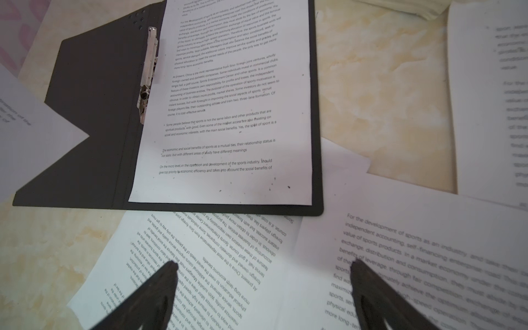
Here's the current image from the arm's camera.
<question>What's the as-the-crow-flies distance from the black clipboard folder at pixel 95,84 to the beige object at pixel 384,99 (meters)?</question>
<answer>Looks like 0.414 meters.</answer>
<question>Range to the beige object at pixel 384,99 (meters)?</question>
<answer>Roughly 0.162 meters from the viewpoint.</answer>
